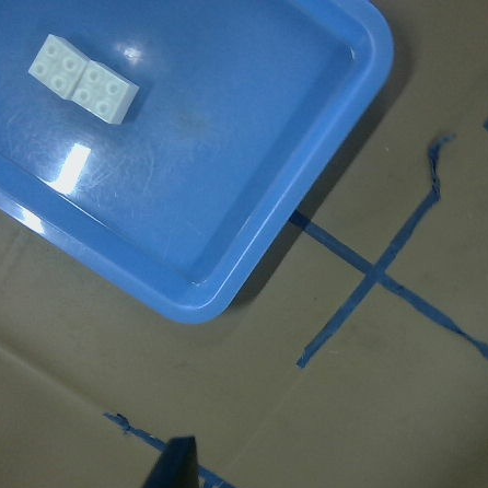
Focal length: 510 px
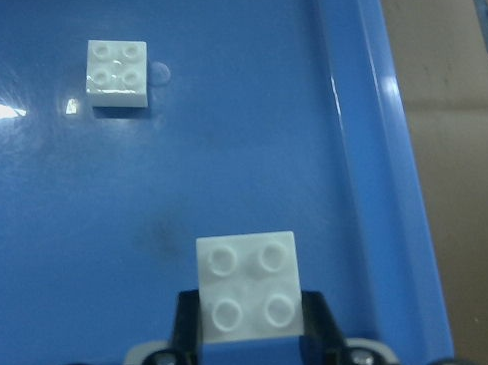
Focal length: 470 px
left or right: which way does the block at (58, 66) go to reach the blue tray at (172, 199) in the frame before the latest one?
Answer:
right
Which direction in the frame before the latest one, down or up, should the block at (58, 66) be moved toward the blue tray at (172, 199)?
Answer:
down
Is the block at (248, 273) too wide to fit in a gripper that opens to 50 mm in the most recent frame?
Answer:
nope
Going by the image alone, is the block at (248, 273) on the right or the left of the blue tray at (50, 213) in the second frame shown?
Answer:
right
